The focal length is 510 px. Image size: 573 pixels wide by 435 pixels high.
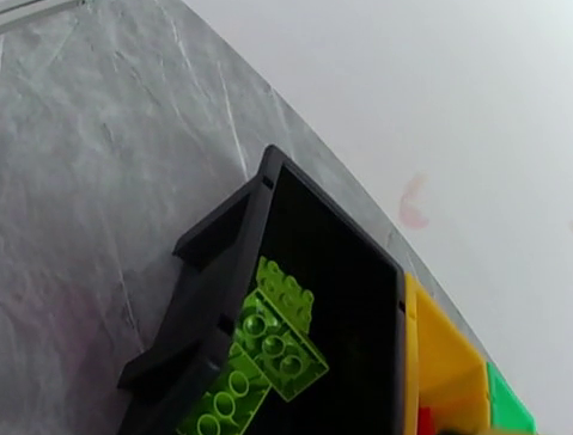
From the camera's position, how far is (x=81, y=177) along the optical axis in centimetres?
26.5

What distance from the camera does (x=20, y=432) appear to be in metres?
0.169

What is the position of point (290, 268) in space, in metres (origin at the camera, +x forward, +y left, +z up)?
(0.314, -0.002, -0.032)

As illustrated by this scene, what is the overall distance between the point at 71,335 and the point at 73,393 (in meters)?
0.028

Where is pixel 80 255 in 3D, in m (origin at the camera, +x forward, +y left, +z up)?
(0.238, 0.103, -0.018)

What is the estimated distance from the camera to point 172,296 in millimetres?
264

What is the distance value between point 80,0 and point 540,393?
723mm

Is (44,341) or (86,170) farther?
(86,170)

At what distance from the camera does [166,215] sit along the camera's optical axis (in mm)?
299

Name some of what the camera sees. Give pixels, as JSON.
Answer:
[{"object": "black container", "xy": [203, 298]}]

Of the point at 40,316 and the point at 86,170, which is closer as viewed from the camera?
the point at 40,316

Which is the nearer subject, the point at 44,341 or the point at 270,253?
the point at 44,341

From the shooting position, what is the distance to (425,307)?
31.8 centimetres

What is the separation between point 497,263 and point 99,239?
0.446 m

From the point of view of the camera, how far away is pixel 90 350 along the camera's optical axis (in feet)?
0.704

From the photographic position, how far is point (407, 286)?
0.307 m

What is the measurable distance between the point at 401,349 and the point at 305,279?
8.2cm

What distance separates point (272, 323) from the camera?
27.9 centimetres
